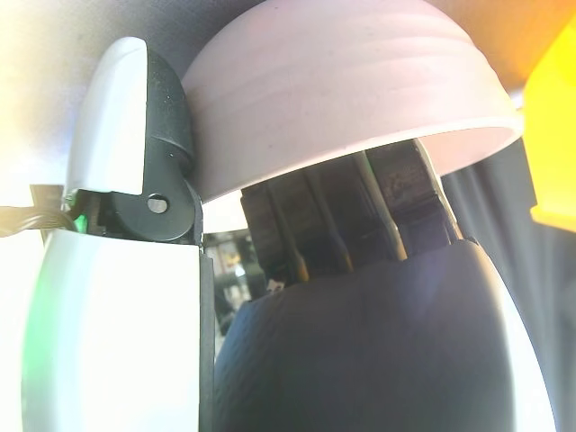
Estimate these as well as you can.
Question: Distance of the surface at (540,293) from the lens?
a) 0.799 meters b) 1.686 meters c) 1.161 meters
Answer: a) 0.799 meters

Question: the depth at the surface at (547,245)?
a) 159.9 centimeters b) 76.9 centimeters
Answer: b) 76.9 centimeters

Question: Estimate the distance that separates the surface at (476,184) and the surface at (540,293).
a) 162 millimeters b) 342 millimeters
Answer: b) 342 millimeters

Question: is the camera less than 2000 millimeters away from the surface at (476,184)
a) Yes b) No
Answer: a) Yes

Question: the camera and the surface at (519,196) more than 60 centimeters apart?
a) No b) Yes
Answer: b) Yes

